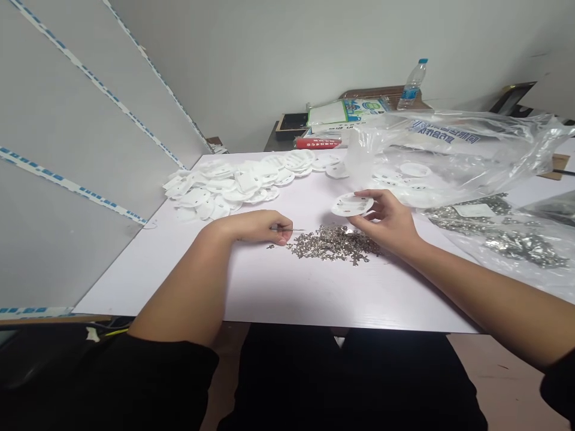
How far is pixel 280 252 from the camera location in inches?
13.52

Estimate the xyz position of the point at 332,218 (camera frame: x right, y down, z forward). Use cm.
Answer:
(9.4, 0.8, 38.6)

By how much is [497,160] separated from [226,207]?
56.7 cm

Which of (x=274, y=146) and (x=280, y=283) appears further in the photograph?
(x=274, y=146)

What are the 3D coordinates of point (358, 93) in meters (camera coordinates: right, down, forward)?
(0.389, -0.884, 1.001)

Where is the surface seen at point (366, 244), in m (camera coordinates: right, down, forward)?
(0.141, 0.069, 0.332)

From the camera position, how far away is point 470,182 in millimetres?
380

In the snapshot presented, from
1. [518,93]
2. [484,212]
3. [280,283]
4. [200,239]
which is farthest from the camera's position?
[518,93]

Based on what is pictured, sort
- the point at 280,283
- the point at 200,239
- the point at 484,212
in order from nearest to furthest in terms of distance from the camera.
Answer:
1. the point at 200,239
2. the point at 280,283
3. the point at 484,212

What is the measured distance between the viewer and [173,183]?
0.481 meters

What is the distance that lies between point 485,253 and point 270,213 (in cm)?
36.4

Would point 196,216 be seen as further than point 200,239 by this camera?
Yes

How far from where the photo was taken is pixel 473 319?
22.4cm

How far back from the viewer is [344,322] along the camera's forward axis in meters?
0.252

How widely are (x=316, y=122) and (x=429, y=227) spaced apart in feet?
2.743

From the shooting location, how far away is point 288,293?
28.7 cm

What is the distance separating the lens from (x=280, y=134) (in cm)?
93.1

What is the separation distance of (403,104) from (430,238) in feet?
3.195

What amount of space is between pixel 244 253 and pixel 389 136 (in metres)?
0.471

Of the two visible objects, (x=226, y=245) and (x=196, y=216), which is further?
(x=196, y=216)

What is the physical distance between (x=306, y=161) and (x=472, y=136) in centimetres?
38.8

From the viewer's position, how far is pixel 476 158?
0.377 metres

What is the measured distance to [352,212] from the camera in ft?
0.931
